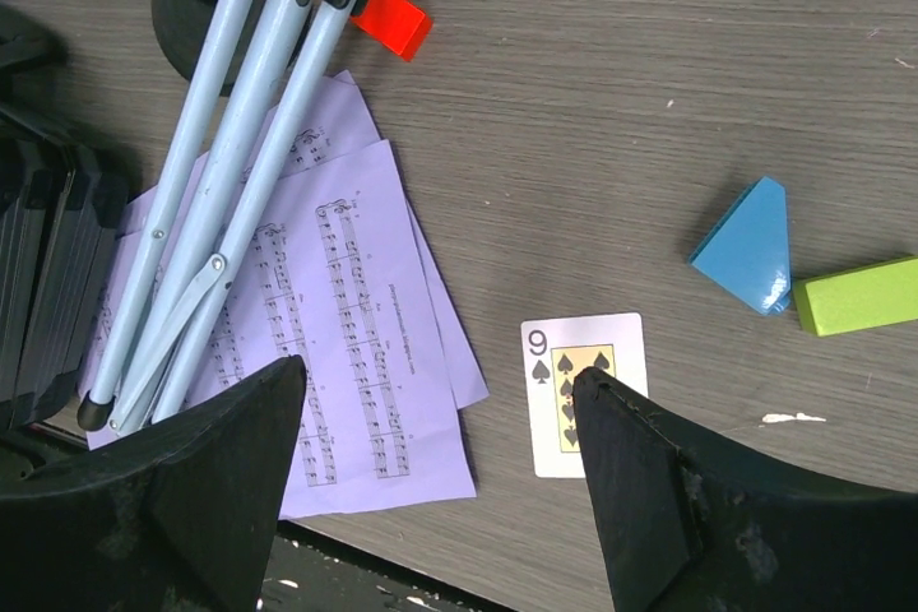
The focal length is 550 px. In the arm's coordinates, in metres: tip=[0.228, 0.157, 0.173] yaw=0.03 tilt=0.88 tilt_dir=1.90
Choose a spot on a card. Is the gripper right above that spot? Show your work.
Card: pixel (569, 344)
Going straight down, the gripper lands at: (540, 322)
Offset right in the picture: about 0.016 m
Offset up in the picture: about -0.011 m
Picture right, in the arm's axes = (cos(yaw), sin(yaw)) = (cos(0.03), sin(0.03)) = (1.000, 0.030)
Picture up, in the arm's axes = (-sin(yaw), cos(yaw)) = (-0.030, 1.000)
Move = offset right * picture right + offset up * picture up = 0.016 * (1.000, 0.030) + (-0.011) * (-0.030, 1.000) = (0.016, -0.011) m
Target = tip + move = (0.228, 0.157) + (0.016, -0.011) = (0.244, 0.146) m
Length of the move = sqrt(0.016^2 + (-0.011)^2) = 0.019 m
Lined up (within 0.02 m)? 0.019 < 0.02, so yes
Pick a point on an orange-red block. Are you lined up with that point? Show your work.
Orange-red block: pixel (408, 31)
Going straight down, the gripper lands at: (540, 322)
Offset right in the picture: about -0.068 m
Offset up in the picture: about 0.156 m
Picture right, in the arm's axes = (cos(yaw), sin(yaw)) = (cos(0.03), sin(0.03)) = (1.000, 0.030)
Picture up, in the arm's axes = (-sin(yaw), cos(yaw)) = (-0.030, 1.000)
Move = offset right * picture right + offset up * picture up = -0.068 * (1.000, 0.030) + 0.156 * (-0.030, 1.000) = (-0.073, 0.154) m
Target = tip + move = (0.228, 0.157) + (-0.073, 0.154) = (0.155, 0.311) m
Length of the move = sqrt((-0.073)^2 + 0.154^2) = 0.170 m
Lined up (within 0.02 m)? 0.170 >= 0.02, so no
